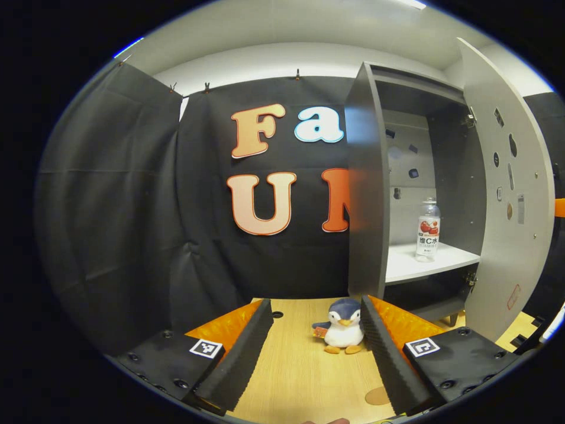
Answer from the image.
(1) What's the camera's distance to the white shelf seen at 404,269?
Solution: It's 39 cm away.
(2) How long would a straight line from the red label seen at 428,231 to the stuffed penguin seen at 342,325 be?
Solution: About 39 cm.
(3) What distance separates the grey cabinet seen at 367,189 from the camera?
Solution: The camera is 46 cm from the grey cabinet seen at 367,189.
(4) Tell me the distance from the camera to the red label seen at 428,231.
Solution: Depth: 40 cm.
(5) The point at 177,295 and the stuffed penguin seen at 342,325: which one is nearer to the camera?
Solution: The stuffed penguin seen at 342,325 is nearer the lens.
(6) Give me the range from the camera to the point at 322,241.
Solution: It's 86 cm away.
